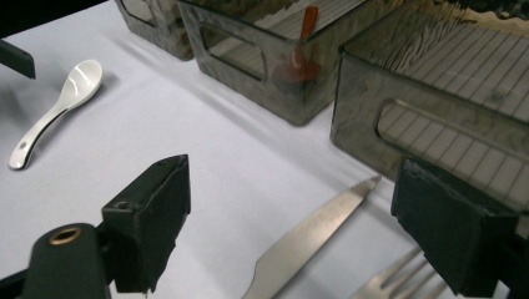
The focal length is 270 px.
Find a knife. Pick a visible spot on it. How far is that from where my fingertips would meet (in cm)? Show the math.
Where the fingertips would meet: at (285, 170), depth ≈ 11.2 cm
Knife: at (285, 258), depth ≈ 15.4 cm
Forward = object depth − fingertip depth = 15.4 − 11.2 = 4.2 cm
Right of the fingertips ≈ 0.3 cm
Down from the fingertips ≈ 5.3 cm
Straight-line distance = √(forward² + right² + down²) = √(4.2² + 0.3² + 5.3²) = 6.8 cm
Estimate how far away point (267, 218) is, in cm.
17.5
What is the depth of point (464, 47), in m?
0.27
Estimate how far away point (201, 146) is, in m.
0.22
